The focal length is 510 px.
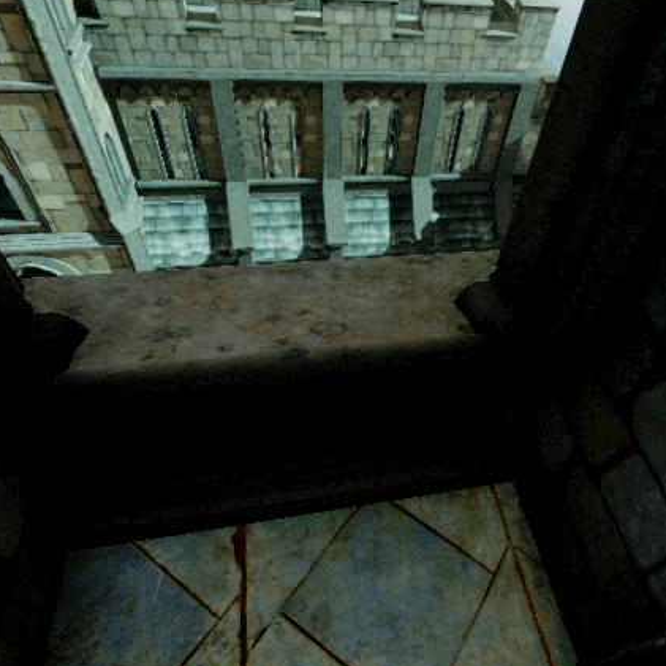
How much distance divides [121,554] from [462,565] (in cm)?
149

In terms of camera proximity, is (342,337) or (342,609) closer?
(342,337)

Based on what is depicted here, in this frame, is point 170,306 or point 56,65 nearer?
point 170,306

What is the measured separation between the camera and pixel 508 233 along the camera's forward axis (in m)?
1.72

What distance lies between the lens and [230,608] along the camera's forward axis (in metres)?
2.16

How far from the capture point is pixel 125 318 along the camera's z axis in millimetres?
2004

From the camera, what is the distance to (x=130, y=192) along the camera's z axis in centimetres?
1642

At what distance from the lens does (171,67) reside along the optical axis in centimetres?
1468

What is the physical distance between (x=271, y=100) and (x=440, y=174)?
640 centimetres

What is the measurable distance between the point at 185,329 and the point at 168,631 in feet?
3.99

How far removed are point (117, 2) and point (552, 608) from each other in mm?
15989

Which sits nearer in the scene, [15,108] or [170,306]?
[170,306]

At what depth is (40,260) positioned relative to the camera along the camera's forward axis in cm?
1614

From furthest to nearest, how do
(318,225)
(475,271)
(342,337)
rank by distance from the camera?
(318,225) > (475,271) > (342,337)

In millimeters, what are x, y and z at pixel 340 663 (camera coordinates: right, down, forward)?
(42, 1305, 2012)

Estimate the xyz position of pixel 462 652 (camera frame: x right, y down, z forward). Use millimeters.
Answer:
(536, 1304, 2014)

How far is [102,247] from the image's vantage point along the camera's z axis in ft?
52.1

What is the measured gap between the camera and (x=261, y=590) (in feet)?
7.20

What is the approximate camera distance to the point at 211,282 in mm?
2181

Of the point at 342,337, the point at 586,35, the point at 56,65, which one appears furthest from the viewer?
the point at 56,65

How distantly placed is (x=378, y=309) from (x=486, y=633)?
4.69 ft

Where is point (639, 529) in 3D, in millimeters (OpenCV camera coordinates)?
(981, 626, 1500)

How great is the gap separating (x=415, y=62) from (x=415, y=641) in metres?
16.1
